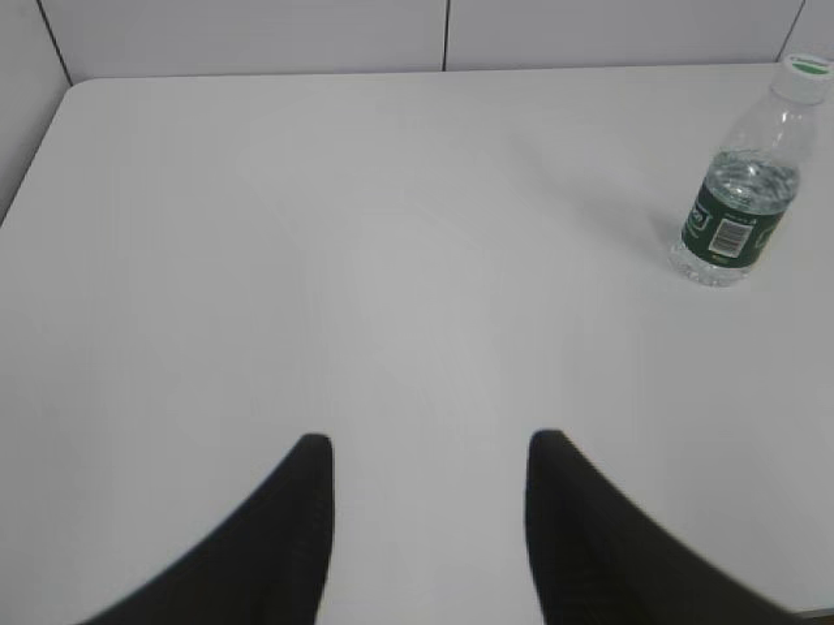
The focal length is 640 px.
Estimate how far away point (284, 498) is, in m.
0.093
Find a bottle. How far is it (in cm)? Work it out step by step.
Pixel: (739, 207)
Opposite edges: (701, 283), (814, 56)
Apparent span = sqrt((814 - 701)^2 + (283 - 56)^2) = 254 px
True span ≈ 17.4 cm
Distance = focal length * true span / apparent span = 640 * 17.4 / 254 = 43.8 cm
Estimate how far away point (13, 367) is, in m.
0.447
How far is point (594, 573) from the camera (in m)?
0.083
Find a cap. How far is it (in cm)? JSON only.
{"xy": [807, 67], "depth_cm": 42.3}
